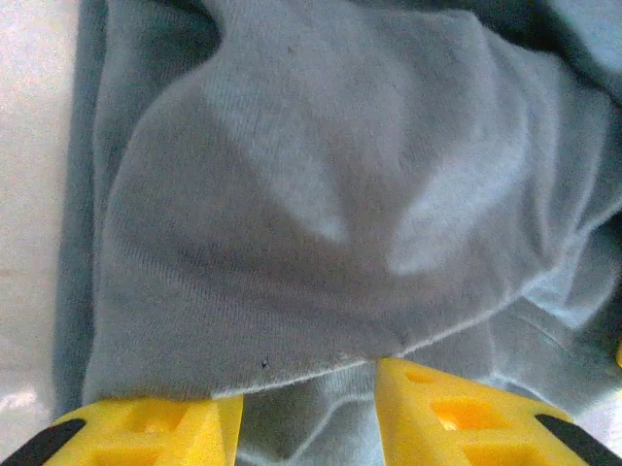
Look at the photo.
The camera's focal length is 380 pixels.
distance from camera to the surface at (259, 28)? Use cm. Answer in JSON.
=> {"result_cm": 7.7}
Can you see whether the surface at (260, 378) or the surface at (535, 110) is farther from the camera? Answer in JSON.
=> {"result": "surface at (535, 110)"}
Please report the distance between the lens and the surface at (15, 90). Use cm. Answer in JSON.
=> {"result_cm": 7.9}
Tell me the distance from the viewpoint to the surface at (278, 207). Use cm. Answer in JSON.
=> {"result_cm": 7.7}
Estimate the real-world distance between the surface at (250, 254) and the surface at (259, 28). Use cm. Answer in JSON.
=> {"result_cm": 4.6}
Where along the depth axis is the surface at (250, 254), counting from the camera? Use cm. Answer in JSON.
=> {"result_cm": 7.7}
